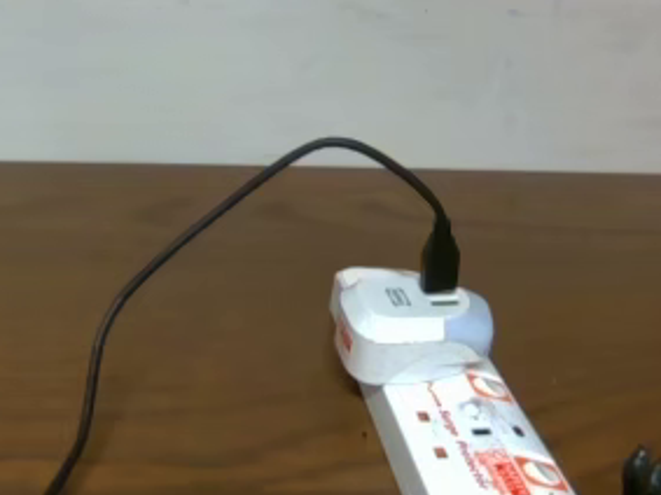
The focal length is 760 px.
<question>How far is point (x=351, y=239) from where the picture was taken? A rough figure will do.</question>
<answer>21 inches</answer>
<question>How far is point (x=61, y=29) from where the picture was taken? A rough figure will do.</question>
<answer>21 inches</answer>
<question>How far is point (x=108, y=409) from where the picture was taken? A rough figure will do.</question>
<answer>14 inches</answer>
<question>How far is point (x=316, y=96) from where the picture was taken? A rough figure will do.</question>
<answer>24 inches</answer>
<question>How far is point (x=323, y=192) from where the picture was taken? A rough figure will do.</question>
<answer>23 inches</answer>
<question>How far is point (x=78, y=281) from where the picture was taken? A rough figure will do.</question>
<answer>17 inches</answer>
